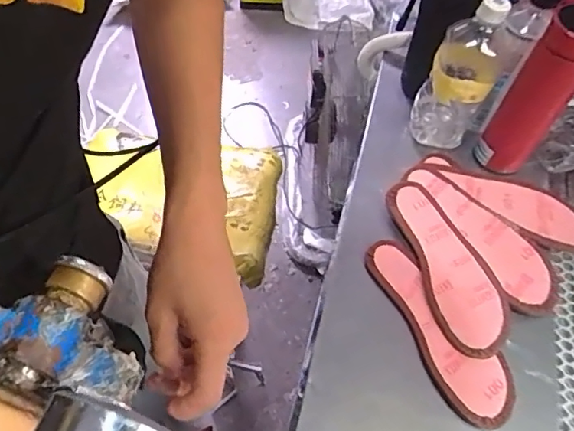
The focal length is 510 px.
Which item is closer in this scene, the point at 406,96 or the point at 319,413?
the point at 319,413

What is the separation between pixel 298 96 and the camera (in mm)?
1728

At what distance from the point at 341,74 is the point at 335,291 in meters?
0.92

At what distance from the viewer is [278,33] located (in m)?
1.91

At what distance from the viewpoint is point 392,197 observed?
0.66 m

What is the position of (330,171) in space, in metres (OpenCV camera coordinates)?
(0.096, -0.103, 1.194)

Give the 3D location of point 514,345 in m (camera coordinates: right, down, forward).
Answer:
(0.242, 0.139, 0.592)

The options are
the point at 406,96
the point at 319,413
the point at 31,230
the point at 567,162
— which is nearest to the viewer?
the point at 31,230

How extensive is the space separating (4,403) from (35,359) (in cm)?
2.7

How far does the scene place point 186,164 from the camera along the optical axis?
0.36 m

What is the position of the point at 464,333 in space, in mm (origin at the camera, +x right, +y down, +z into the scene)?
(187, 125, 580)

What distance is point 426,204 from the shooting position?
2.140 ft

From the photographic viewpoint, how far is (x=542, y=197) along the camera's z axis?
66.7cm

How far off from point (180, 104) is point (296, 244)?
1.11 meters

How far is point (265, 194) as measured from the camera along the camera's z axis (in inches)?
37.20

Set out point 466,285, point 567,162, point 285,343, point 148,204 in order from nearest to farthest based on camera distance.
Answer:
point 466,285
point 567,162
point 148,204
point 285,343

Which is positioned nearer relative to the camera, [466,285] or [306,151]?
[466,285]

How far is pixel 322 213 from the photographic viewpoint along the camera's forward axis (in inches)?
57.86

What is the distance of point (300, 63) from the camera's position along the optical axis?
5.845ft

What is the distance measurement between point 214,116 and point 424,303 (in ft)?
1.12

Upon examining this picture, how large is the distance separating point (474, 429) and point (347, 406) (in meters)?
0.12

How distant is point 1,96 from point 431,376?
0.49m

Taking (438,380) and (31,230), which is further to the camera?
(438,380)
